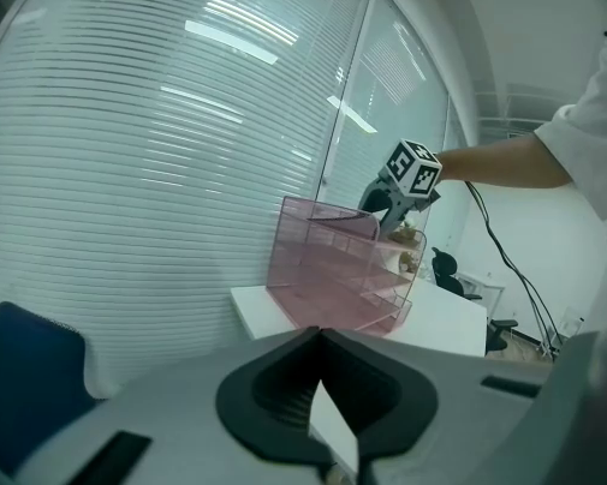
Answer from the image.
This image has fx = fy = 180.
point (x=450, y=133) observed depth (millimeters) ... 1231
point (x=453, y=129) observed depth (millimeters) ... 1269
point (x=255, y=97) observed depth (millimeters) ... 407
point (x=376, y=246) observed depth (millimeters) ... 257
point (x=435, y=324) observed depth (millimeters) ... 519
